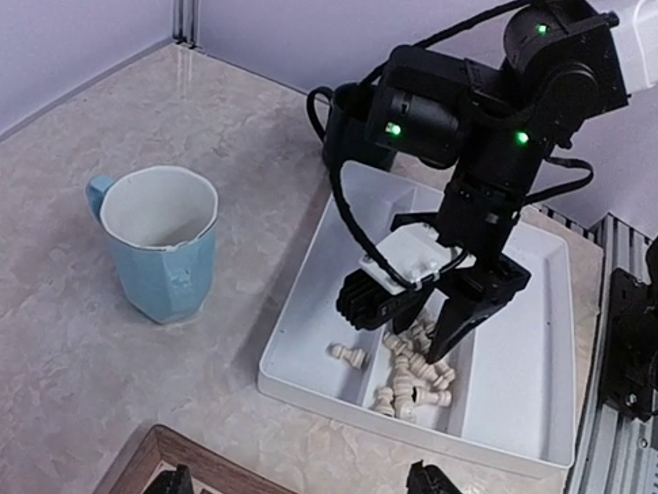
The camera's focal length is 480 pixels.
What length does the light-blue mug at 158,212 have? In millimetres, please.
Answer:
Estimated 118 millimetres.
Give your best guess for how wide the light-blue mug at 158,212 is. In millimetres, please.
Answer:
Probably around 77 millimetres.
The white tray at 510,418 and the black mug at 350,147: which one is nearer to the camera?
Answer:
The white tray, I think.
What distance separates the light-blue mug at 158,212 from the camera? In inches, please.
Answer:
It's about 14 inches away.
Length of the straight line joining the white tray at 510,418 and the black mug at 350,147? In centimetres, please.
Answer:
Best guess: 31 centimetres.
